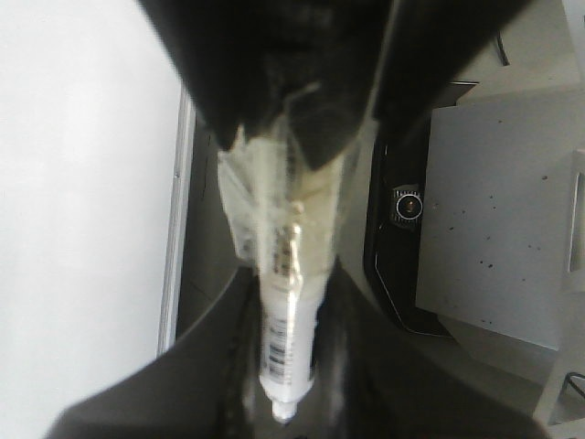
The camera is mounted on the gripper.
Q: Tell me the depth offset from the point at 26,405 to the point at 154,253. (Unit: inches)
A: 2.4 inches
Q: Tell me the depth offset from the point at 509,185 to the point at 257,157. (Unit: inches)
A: -19.5 inches
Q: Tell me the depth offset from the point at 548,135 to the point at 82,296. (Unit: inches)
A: -7.3 inches
